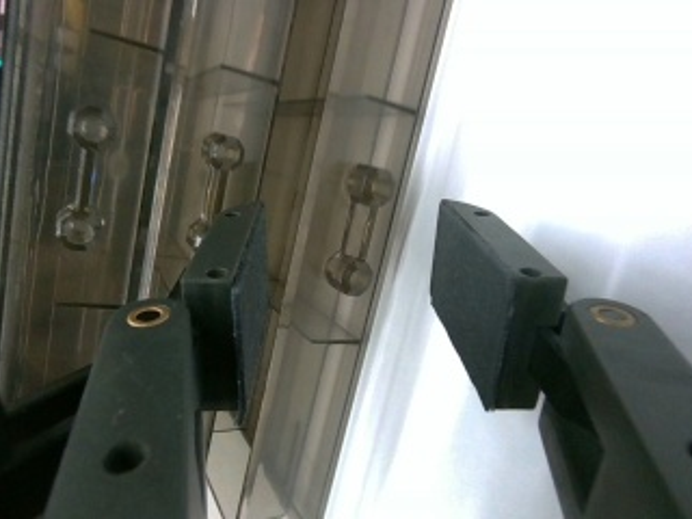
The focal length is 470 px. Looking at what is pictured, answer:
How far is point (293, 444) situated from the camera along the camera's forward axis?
158 mm

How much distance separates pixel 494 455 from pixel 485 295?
0.050m

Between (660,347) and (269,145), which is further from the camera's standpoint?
(269,145)

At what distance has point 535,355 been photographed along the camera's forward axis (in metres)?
0.078

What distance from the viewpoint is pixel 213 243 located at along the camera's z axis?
93mm

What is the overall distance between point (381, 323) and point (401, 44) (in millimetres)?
82

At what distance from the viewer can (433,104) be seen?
0.134 meters

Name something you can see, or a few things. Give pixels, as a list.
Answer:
- clear drawer handle (351,230)

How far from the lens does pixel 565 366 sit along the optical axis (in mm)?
70

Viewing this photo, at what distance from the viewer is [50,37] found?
0.350ft

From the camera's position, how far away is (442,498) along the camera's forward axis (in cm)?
12.4

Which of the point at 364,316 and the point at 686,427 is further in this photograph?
the point at 364,316

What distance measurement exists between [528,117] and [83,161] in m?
0.109

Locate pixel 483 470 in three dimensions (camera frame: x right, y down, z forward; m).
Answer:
(0.033, 0.050, 0.114)

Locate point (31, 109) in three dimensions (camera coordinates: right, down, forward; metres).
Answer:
(-0.076, -0.036, 0.108)

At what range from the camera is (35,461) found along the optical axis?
5.9 cm

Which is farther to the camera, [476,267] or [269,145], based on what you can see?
[269,145]

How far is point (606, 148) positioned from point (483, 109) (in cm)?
3.6
